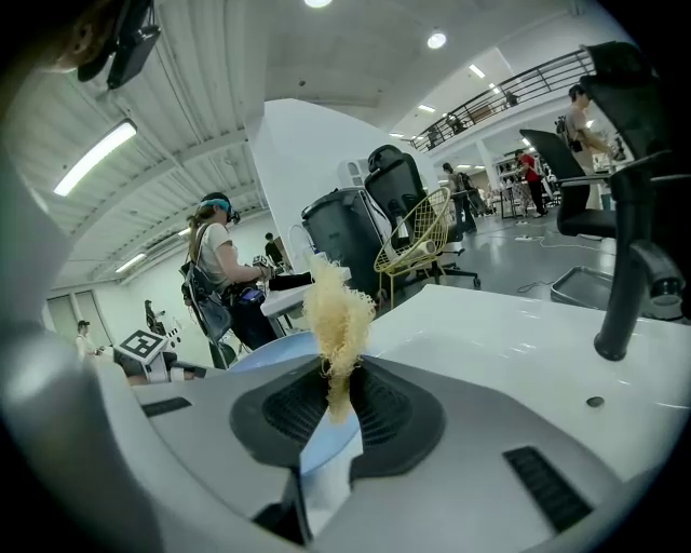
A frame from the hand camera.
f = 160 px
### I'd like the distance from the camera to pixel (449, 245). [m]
1.11

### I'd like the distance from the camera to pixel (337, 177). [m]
2.45

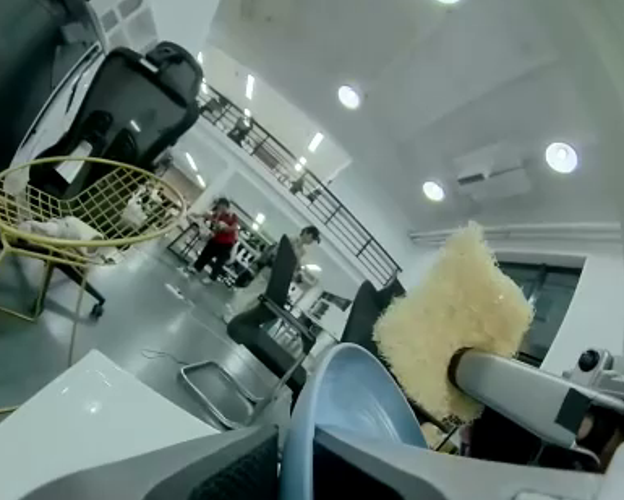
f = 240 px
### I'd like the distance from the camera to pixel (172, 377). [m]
1.01

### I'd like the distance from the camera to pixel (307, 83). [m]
5.71

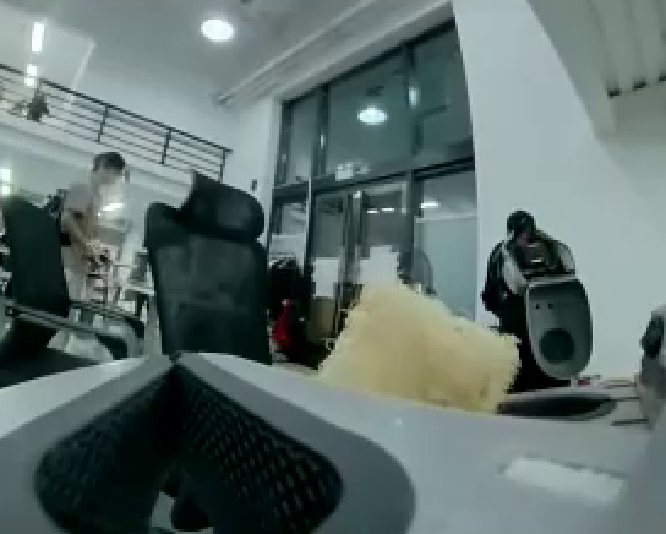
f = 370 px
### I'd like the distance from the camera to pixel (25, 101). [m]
3.76

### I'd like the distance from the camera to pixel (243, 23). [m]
5.08

